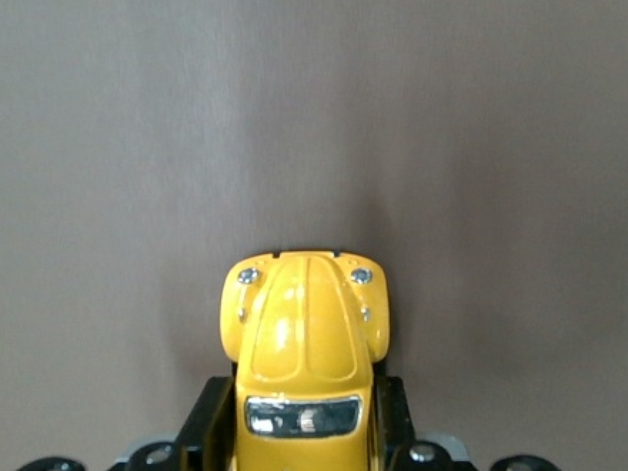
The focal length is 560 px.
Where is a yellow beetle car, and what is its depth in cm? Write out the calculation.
Pixel: (303, 313)
Opposite edges: (236, 392), (371, 392)
Apparent span = 371 - 236 = 135 px
Physical span ≈ 3.5 cm
Distance = focal length * physical span / apparent span = 560 * 3.5 / 135 = 14.5 cm
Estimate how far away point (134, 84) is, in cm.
16.1
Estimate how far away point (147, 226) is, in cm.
16.4
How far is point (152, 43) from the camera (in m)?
0.16
